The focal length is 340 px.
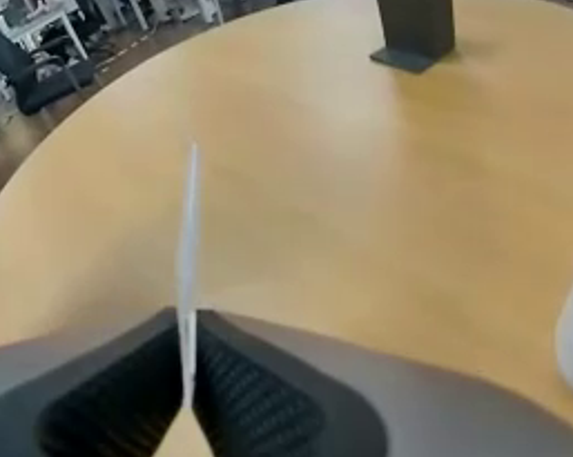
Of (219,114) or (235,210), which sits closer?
(235,210)

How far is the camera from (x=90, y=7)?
9.169 feet

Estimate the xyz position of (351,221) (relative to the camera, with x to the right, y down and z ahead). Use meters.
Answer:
(0.054, -0.005, 0.291)

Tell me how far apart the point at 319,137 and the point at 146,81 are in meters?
0.403

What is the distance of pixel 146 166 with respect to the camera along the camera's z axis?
38.8cm

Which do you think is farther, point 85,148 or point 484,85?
point 85,148

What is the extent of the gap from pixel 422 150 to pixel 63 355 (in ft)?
1.083

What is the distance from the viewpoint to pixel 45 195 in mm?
386

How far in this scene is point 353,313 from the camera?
0.803ft

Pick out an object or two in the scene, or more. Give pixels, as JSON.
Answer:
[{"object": "thin white card", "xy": [188, 239]}]

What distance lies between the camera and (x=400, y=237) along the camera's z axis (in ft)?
0.902

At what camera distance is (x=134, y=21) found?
3.895 meters

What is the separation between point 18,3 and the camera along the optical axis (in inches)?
122.79

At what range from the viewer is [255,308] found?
0.842ft

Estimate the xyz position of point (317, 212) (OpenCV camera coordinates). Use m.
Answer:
(0.027, -0.013, 0.304)

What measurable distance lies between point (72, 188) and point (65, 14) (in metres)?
3.344

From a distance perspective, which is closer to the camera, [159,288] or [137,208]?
[159,288]

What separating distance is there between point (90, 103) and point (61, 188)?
0.269 m
